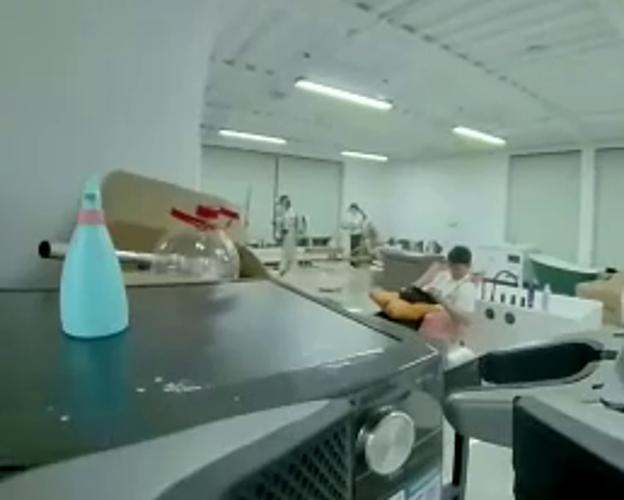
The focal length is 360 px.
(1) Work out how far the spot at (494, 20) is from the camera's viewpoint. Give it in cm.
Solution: Estimated at 236.8cm.
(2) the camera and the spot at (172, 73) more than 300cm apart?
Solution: No.
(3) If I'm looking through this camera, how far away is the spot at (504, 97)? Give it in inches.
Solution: Close to 152.2in.
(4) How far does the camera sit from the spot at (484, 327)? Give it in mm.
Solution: Around 3003mm.
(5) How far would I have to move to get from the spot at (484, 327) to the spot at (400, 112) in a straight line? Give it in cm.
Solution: Somewhere around 328.7cm.
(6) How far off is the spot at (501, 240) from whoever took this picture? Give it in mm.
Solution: Looks like 4791mm.
